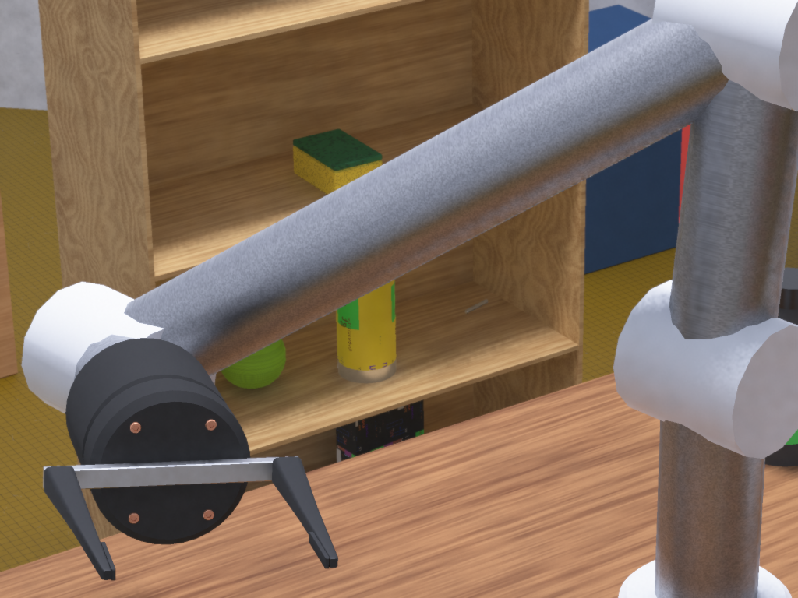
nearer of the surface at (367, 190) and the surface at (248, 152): the surface at (367, 190)
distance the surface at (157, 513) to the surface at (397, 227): 18.4 cm
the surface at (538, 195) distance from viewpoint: 114.2 cm
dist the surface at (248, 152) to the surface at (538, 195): 135.6 cm
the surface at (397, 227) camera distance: 115.0 cm
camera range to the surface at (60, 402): 121.7 cm
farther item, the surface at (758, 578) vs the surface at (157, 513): the surface at (758, 578)
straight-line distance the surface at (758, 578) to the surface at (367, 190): 29.6 cm
